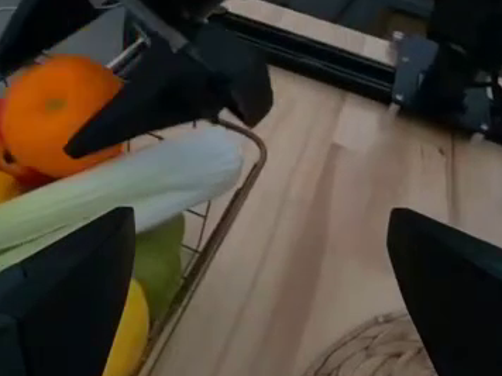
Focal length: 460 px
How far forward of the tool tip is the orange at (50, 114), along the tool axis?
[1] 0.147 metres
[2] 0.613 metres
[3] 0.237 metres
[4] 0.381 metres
1
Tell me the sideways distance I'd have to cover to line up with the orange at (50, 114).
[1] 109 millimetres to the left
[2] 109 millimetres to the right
1
